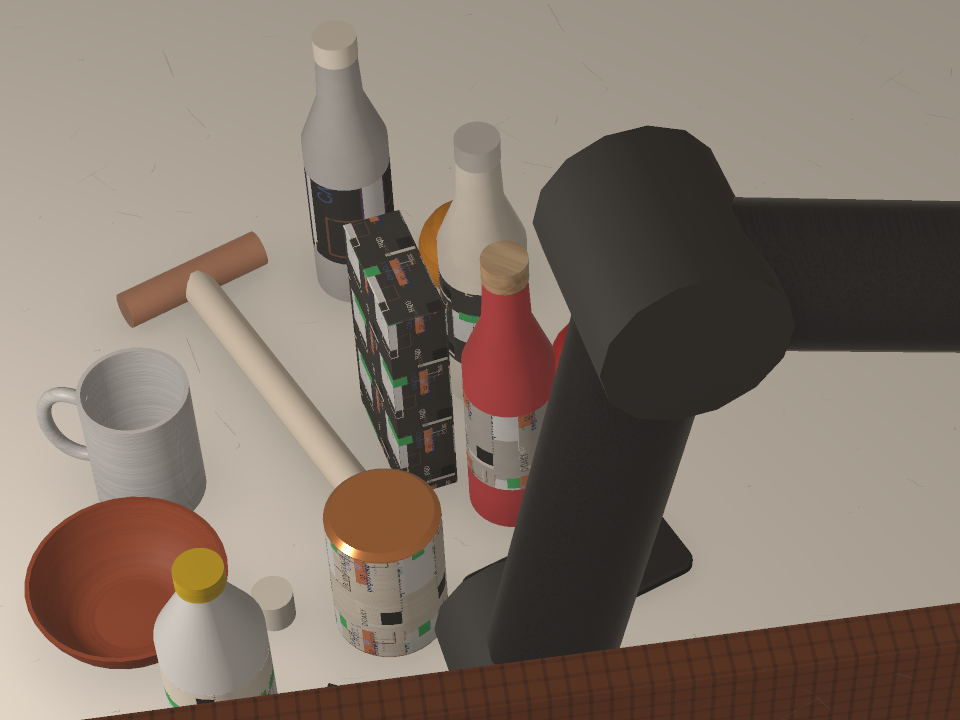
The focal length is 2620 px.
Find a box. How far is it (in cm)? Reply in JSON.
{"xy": [401, 348], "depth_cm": 165.9}
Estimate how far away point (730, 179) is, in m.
1.960
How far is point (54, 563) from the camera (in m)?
1.709
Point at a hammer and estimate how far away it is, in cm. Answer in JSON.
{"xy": [242, 343], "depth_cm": 183.6}
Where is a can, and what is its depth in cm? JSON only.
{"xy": [386, 561], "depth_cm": 160.6}
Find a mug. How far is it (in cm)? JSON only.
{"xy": [134, 404], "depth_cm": 177.2}
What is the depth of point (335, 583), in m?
1.653
